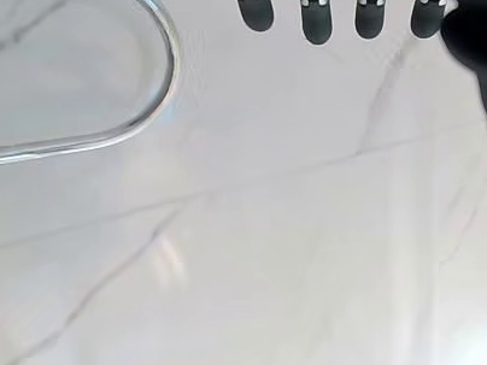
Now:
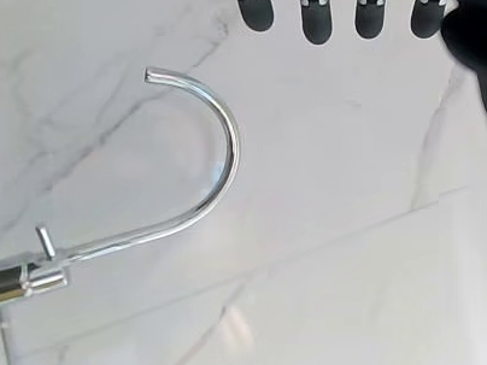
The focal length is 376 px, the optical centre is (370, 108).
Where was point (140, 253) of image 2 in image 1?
[60, 168]
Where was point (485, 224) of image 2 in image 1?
[426, 173]
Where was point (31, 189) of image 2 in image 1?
out of view
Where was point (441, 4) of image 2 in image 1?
on the gripper
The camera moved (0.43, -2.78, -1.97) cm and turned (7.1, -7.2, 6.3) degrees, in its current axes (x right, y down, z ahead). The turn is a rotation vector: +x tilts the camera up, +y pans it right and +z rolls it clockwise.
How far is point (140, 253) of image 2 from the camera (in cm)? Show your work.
Match in image 1: (60, 168)
Lens distortion: small
Without the rotation = (60, 168) rotated by (-7.1, 7.2, -6.3) degrees = (134, 239)
Shift in y = 239 − 253 = -14 px
Pixels from centre = 239 − 108 = 131 px
Depth = (focal length × move down − pixels from centre × move ahead) / shift = (376 × (-2.78) − 131 × (-1.97)) / (-14) = (-1045.28 − (-258.07)) / (-14) = -787.21 / (-14) = 56.2 cm
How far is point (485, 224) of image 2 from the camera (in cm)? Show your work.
Match in image 1: (426, 173)
Lens distortion: small
Without the rotation = (426, 173) rotated by (-7.1, 7.2, -6.3) degrees = (488, 215)
Shift in y = 215 − 224 = -9 px, too small to triangulate
Depth ≈ 94.0 cm
